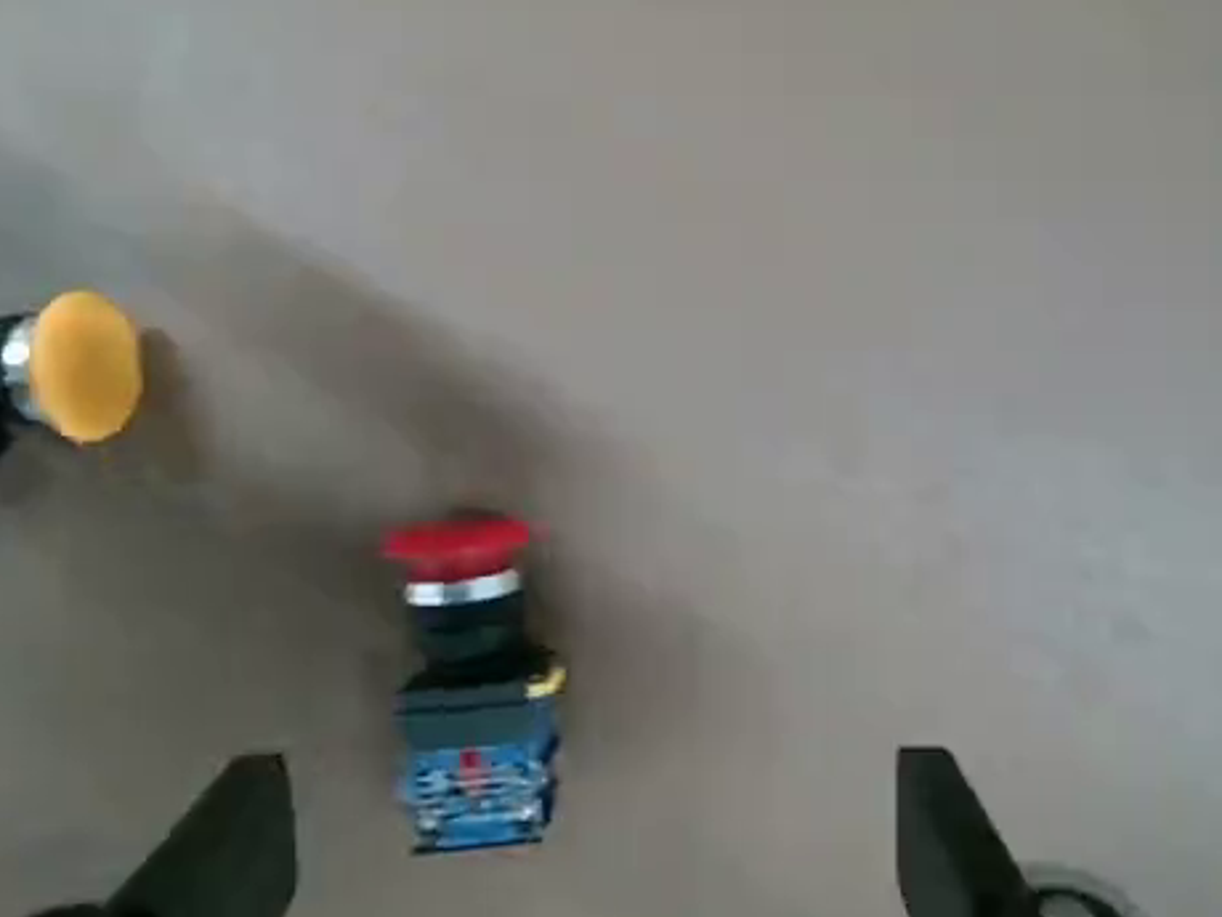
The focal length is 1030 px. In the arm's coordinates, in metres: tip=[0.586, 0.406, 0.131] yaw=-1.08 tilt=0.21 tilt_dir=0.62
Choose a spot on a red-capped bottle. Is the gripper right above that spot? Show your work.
Red-capped bottle: pixel (463, 673)
Spot straight below the gripper: (642, 646)
Gap right in the picture ≈ -0.043 m
Gap up in the picture ≈ -0.004 m
Picture right, in the arm's axes = (cos(yaw), sin(yaw)) = (cos(-1.08), sin(-1.08)) = (0.471, -0.882)
Picture up, in the arm's axes = (-sin(yaw), cos(yaw)) = (0.882, 0.471)
Move = gap right × picture right + gap up × picture up = -0.043 × (0.471, -0.882) + (-0.004) × (0.882, 0.471) = (-0.024, 0.036) m
New position = tip + move = (0.586, 0.406) + (-0.024, 0.036) = (0.562, 0.442) m
Distance to move = √((-0.024)² + 0.036²) = 0.043 m
Lined up (within 0.02 m)? 0.043 ≥ 0.02, so no
